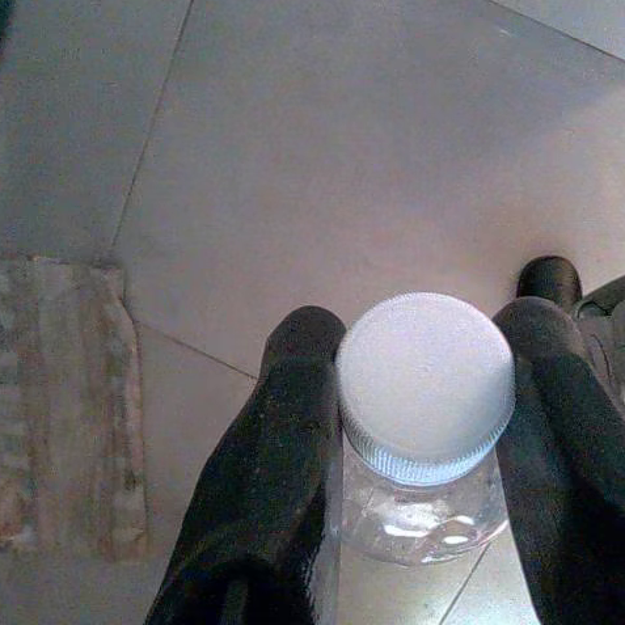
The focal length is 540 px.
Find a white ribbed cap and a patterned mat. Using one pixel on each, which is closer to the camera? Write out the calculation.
White ribbed cap: pixel (426, 391), depth: about 8.0 cm
Patterned mat: pixel (46, 404), depth: about 66.3 cm
Comparison: 8.0 < 66.3
Closer: white ribbed cap
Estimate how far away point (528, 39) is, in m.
0.55
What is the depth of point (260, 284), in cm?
64.0
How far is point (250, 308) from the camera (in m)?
0.65
